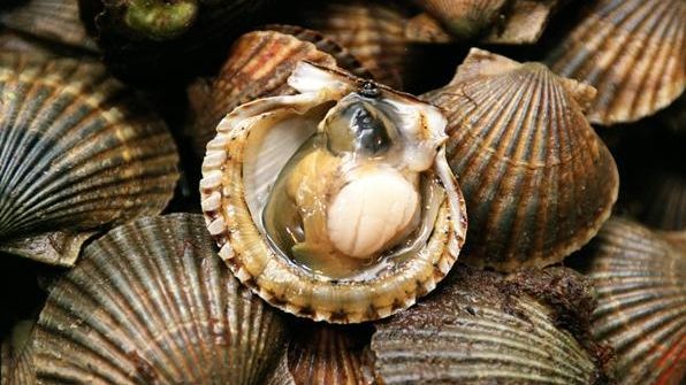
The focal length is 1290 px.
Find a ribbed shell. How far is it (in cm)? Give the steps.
Location: (525, 161)
Edges: (488, 53), (555, 262)
Span in pixels = √((555 − 488)² + (262 − 53)²) = 219 px
Actual span ≈ 5.8 cm
Distance from the camera = focal length × actual span ÷ span in pixels = 1290 × 5.8 ÷ 219 = 34.2 cm
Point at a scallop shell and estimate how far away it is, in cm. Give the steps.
Location: (260, 172)
Edges: (223, 120), (414, 299)
Span in pixels = √((414 − 223)² + (299 − 120)²) = 262 px
Actual span ≈ 6.7 cm
Distance from the camera = focal length × actual span ÷ span in pixels = 1290 × 6.7 ÷ 262 = 33.0 cm
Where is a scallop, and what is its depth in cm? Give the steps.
Location: (334, 198)
Edges: (214, 138), (456, 258)
Span in pixels = √((456 − 214)² + (258 − 138)²) = 270 px
Actual span ≈ 6.9 cm
Distance from the camera = focal length × actual span ÷ span in pixels = 1290 × 6.9 ÷ 270 = 33.0 cm
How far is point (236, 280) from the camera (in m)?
0.327
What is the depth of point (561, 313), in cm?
33.1
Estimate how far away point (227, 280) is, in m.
0.326
